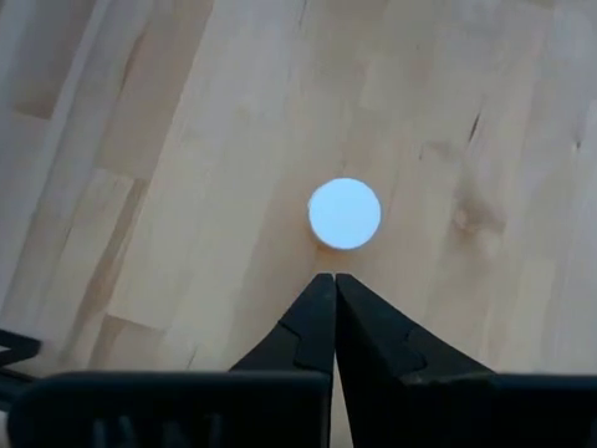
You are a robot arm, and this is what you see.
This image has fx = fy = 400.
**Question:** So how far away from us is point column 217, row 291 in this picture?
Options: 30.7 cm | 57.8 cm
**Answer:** 30.7 cm

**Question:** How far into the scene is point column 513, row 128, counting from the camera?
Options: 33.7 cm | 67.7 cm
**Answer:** 33.7 cm

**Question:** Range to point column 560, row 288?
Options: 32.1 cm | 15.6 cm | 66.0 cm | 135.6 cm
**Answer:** 32.1 cm

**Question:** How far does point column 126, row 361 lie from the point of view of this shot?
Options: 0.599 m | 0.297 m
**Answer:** 0.297 m

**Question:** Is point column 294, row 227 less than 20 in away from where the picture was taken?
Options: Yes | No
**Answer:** Yes

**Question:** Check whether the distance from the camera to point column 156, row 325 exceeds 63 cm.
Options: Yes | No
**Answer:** No

